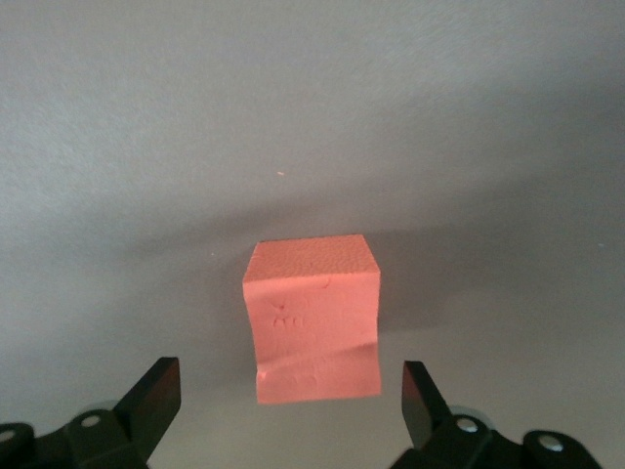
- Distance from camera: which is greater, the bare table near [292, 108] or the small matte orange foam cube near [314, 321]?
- the bare table
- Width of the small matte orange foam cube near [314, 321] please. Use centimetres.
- 5.6cm
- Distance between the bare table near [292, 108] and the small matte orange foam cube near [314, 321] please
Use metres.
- 0.109m
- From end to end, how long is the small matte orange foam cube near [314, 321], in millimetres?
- 81mm
